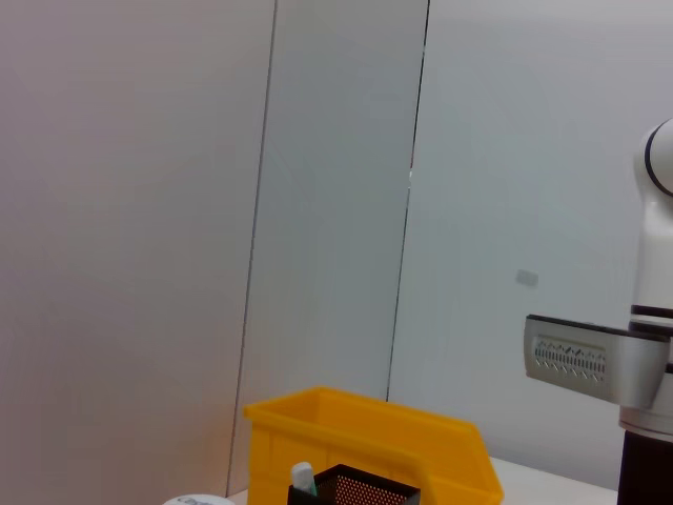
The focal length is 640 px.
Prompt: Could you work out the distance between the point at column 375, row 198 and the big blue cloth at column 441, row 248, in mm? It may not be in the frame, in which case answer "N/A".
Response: N/A

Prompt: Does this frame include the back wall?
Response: yes

